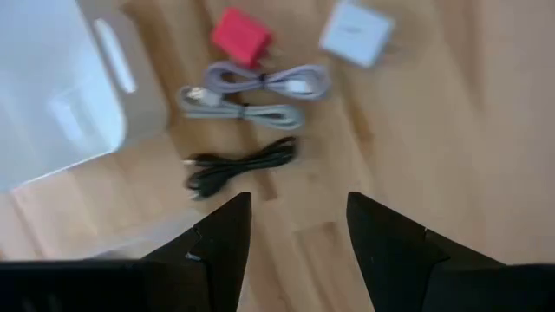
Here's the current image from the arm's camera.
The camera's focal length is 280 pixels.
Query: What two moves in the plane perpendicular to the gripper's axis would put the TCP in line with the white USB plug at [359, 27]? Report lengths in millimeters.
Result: right 52 / up 77
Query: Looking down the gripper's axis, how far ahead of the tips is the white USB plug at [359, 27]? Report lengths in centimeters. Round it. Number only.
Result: 14
